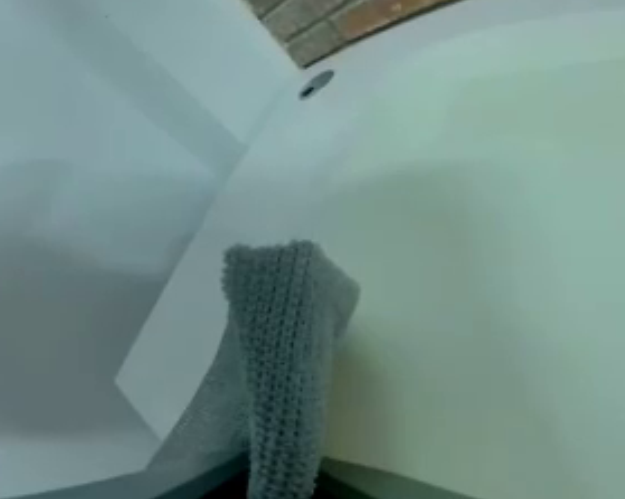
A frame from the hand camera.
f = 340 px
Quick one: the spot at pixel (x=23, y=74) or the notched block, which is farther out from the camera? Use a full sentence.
There isn't a notched block in this view.
Find a grey ribbed knitted cloth. Give the pixel, then the depth in mm.
(x=281, y=359), 79 mm
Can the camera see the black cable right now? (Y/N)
N
Relative to the camera, is the spot at pixel (x=57, y=437) nearer than the spot at pixel (x=191, y=471)? (Y/N)
N
